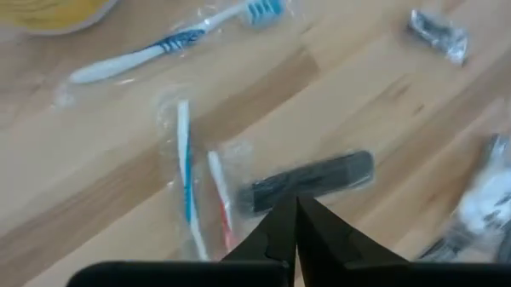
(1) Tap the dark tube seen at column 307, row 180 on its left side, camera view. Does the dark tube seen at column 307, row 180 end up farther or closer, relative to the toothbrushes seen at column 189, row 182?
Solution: Farther
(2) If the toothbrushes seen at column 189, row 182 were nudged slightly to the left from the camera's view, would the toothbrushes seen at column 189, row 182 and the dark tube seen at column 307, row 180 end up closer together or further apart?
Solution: Further apart
